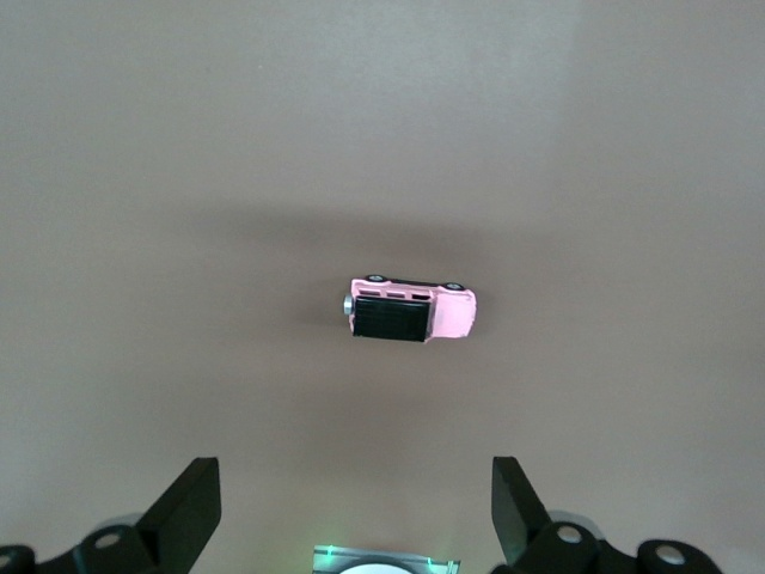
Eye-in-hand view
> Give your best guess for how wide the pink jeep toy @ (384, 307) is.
6.1 centimetres
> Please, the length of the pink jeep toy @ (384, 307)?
12.9 centimetres
